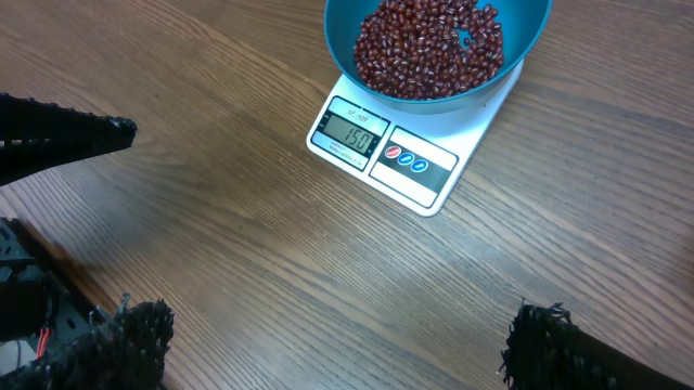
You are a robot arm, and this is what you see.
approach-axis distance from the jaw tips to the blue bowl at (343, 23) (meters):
0.27
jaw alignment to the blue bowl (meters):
left: 0.00, up: 0.08
